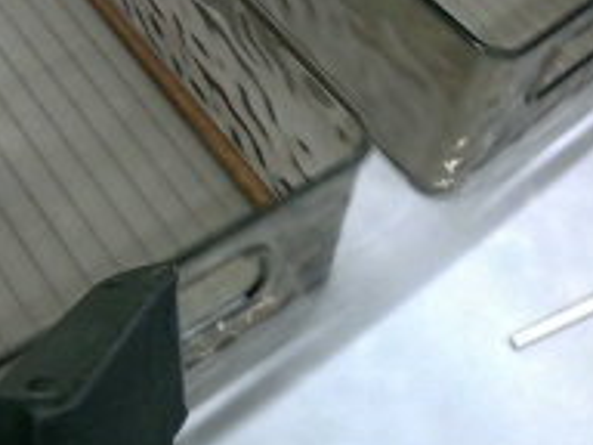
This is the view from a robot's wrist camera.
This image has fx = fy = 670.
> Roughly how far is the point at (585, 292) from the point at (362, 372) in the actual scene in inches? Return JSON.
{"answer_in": 3.4}
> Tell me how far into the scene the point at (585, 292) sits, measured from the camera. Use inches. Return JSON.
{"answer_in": 9.1}
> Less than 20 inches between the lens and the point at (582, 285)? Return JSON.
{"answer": true}
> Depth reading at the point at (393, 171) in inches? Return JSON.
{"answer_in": 9.9}
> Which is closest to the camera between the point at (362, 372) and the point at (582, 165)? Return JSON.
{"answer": "point at (362, 372)"}
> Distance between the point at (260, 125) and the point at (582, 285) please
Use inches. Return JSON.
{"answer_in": 5.0}
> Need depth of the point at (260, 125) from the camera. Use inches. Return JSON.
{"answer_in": 8.6}
